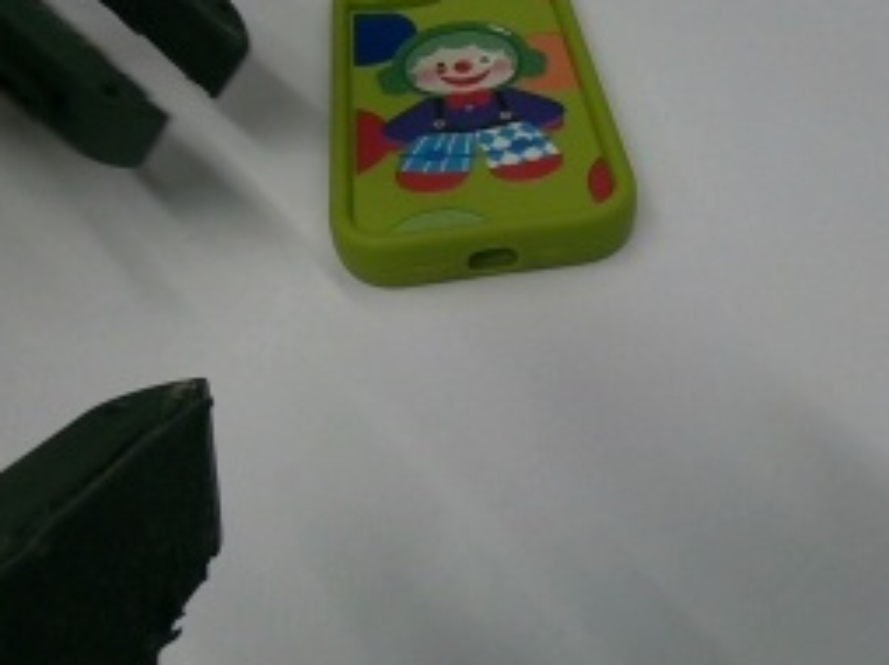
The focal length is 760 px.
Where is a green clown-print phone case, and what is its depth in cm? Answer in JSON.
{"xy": [481, 180], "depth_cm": 19.1}
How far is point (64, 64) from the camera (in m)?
0.164
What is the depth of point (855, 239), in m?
0.189
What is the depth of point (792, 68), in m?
0.232
